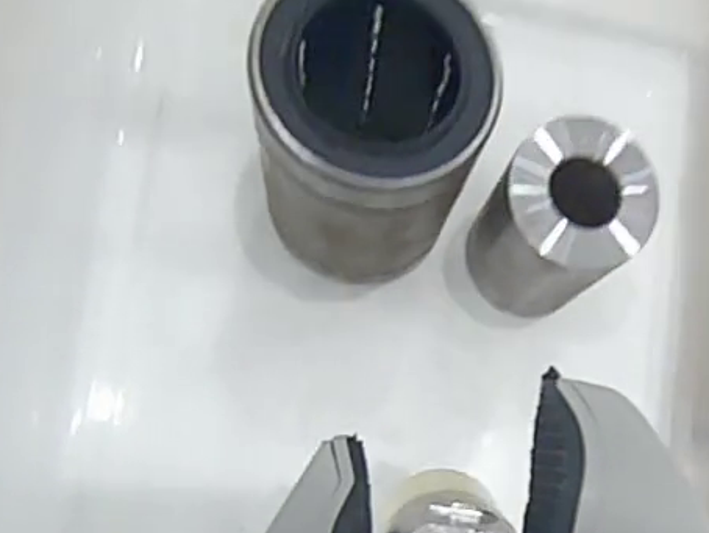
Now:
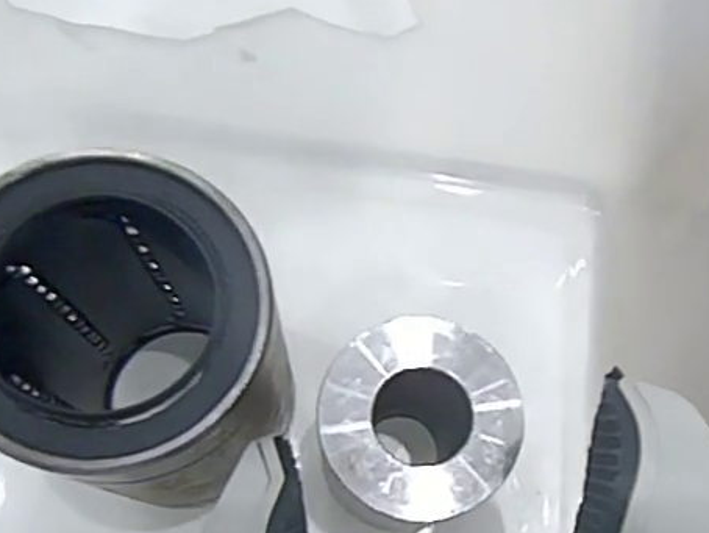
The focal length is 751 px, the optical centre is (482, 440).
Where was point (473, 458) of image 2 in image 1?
[624, 224]
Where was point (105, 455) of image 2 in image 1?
[383, 174]
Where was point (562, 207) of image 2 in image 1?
[664, 59]
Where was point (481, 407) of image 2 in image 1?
[628, 190]
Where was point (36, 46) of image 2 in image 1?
out of view
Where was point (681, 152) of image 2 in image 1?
out of view
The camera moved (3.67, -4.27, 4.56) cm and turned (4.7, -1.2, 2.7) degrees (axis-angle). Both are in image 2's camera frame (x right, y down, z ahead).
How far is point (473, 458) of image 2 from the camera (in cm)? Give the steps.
Same point in image 1: (624, 224)
Lens distortion: small
Corrected for the turn = (624, 224) rotated by (-4.7, 1.2, -2.7) degrees = (629, 282)
Shift in y = 282 - 458 = -176 px
Pixels from centre = 282 - 440 = -158 px
Depth = (focal length * move down - pixels from centre * move ahead) / shift = (751 * (-4.27) - (-158) * 4.56) / (-176) = (-3206.77 - (-720.48)) / (-176) = -2486.29 / (-176) = 14.1 cm
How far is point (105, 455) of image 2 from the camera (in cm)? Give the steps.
Same point in image 1: (383, 174)
Lens distortion: small
Corrected for the turn = (383, 174) rotated by (-4.7, 1.2, -2.7) degrees = (391, 247)
Shift in x = 391 - 105 = 286 px
Pixels from centre = 391 - 482 = -91 px
Depth = (focal length * move right - pixels from centre * move ahead) / shift = (751 * 3.67 - (-91) * 4.56) / 286 = (2756.17 - (-414.96)) / 286 = 3171.13 / 286 = 11.1 cm
